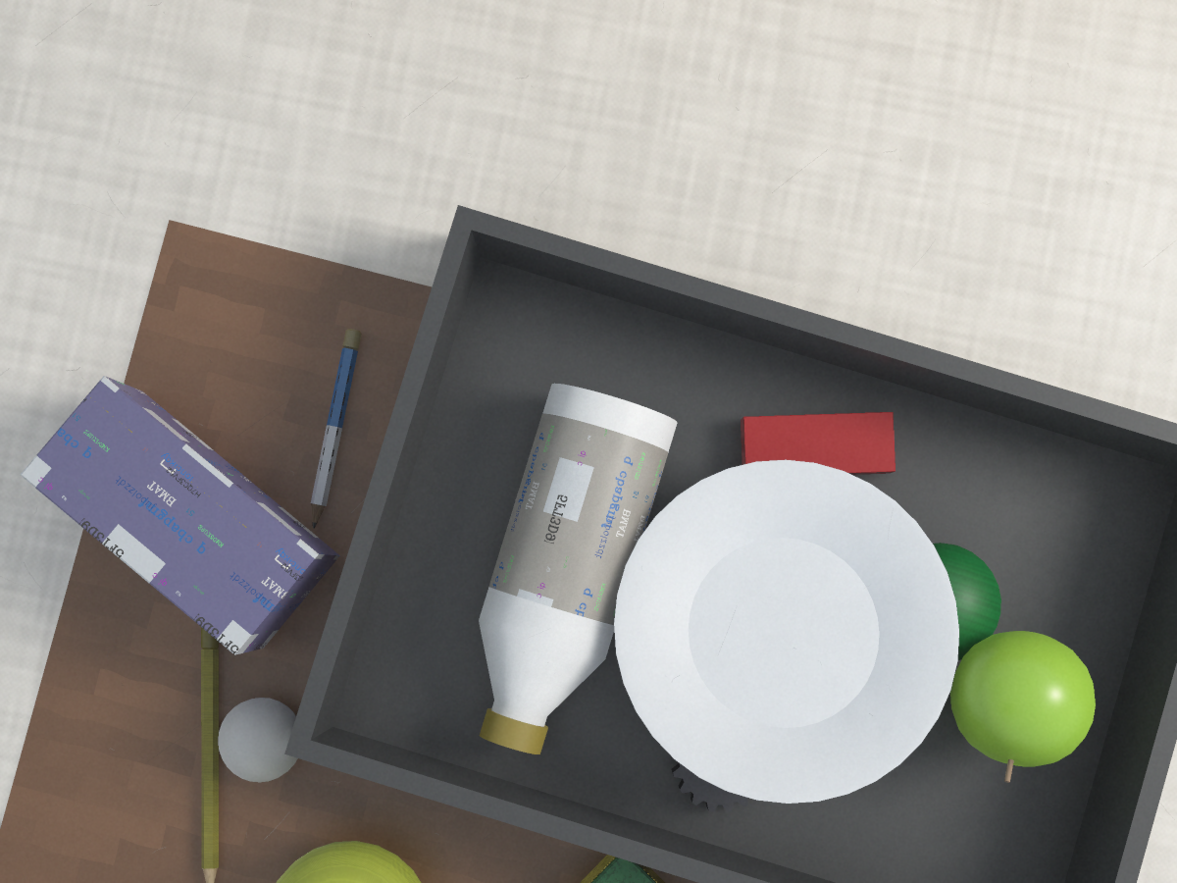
Q1. I need the actual distance from the block at pixel [823, 441] to the spot at [642, 523], not the on-screen one.
A1. About 100 millimeters.

Q2. Estimate how far from the lens the block at pixel [823, 441] is.
A2. About 877 millimeters.

Q3. i need the depth for the box at pixel [179, 515]
A3. About 820 millimeters.

